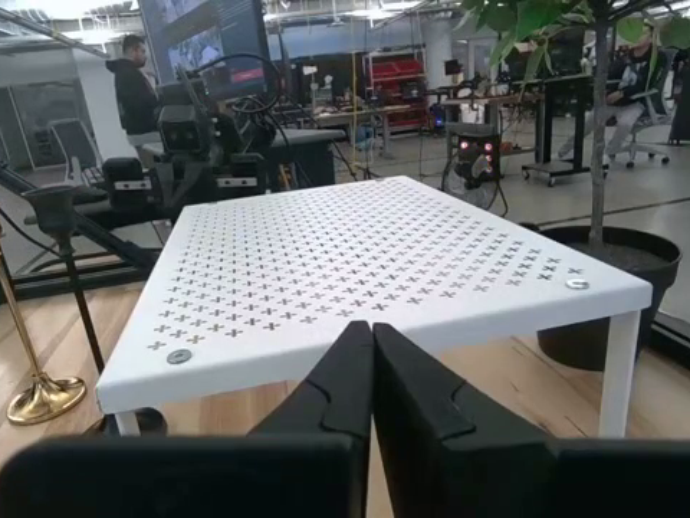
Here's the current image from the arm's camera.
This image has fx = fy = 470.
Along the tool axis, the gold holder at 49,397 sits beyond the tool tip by 25.9cm.
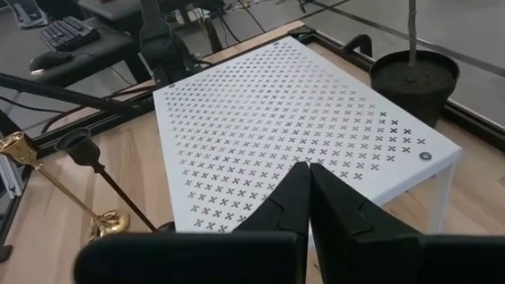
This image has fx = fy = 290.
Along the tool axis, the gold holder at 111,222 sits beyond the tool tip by 26.3cm.
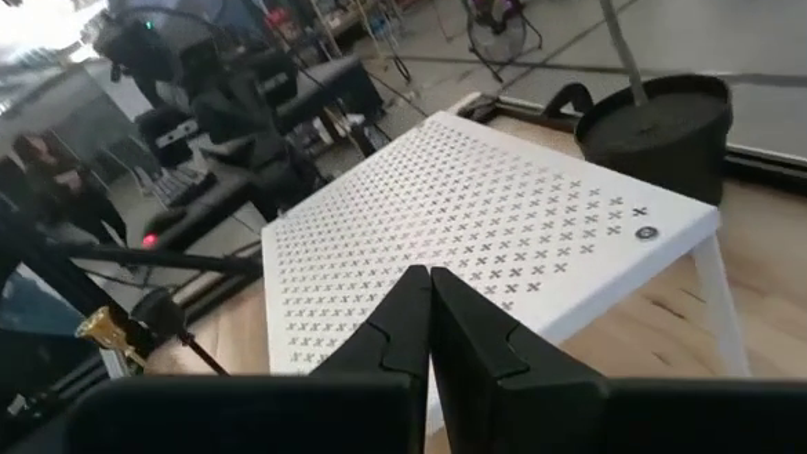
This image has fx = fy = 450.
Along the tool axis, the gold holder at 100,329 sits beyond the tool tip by 23.0cm.
